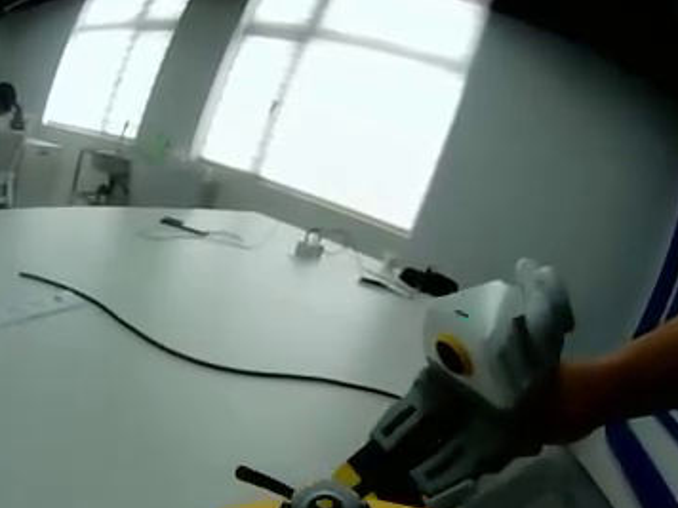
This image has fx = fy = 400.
Input: Which of the spot at x=498, y=214 and the spot at x=128, y=360 is the camera farther from? Return JSON.
Output: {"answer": "spot at x=498, y=214"}
Input: I'm wondering how far the spot at x=128, y=360 is from the spot at x=498, y=214. Give it in m. Return JSON.
Output: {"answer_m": 2.39}
Input: how far away is the spot at x=187, y=35 from the spot at x=414, y=109
Give it in m. Return JSON.
Output: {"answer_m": 2.23}
Input: In three-dimensional space, how far apart are the spot at x=438, y=212 and the spot at x=75, y=73? Give it in m. Return JSON.
Output: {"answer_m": 4.36}
Input: Tell me how far into the scene the spot at x=75, y=73 sits, measured from the camera. Give it in m. Return JSON.
Output: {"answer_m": 3.72}
Input: Give me the range from the camera to the spot at x=187, y=35. Give it in m. Return JSON.
Output: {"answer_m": 3.19}
Input: How far does the spot at x=414, y=109 lie from the point of view of this shot? Give it in m. Return JSON.
Output: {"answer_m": 2.65}
